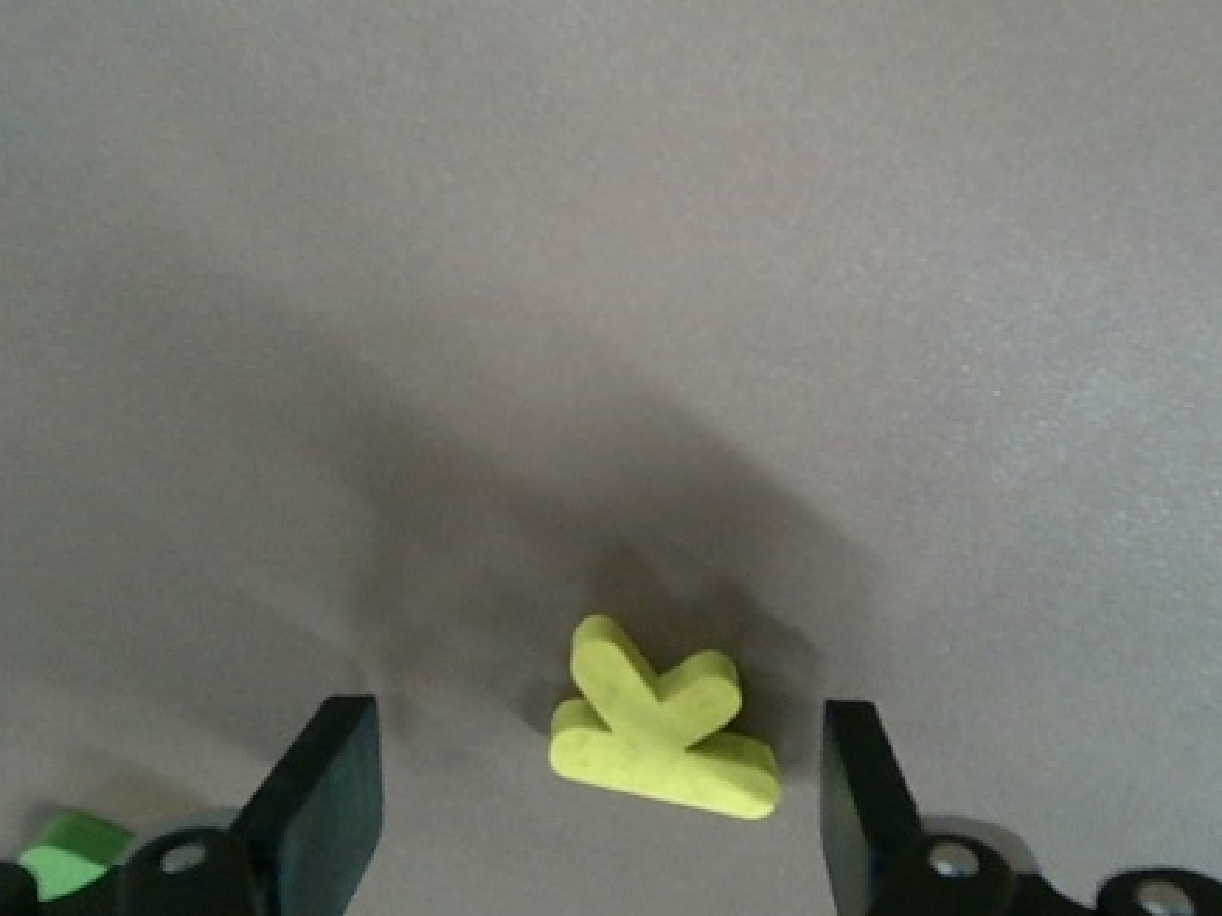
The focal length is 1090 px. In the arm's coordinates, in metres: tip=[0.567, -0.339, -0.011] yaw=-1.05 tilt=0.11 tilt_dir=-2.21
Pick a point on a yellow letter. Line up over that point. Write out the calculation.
Yellow letter: pixel (658, 720)
Where the gripper would land: (597, 786)
Gap right in the image ≈ 0.009 m
Gap up in the image ≈ 0.016 m
Image right, in the arm's axes = (cos(yaw), sin(yaw)) = (cos(-1.05), sin(-1.05)) = (0.498, -0.867)
Image up, in the arm's axes = (-sin(yaw), cos(yaw)) = (0.867, 0.498)
Move = gap right × image right + gap up × image up = 0.009 × (0.498, -0.867) + 0.016 × (0.867, 0.498) = (0.018, 0.000) m
Target = tip + move = (0.567, -0.339) + (0.018, 0.000) = (0.585, -0.339) m
Length of the move = √(0.018² + 0.000²) = 0.018 m
Lined up before moving (within 0.02 m)? 0.018 < 0.02, so yes
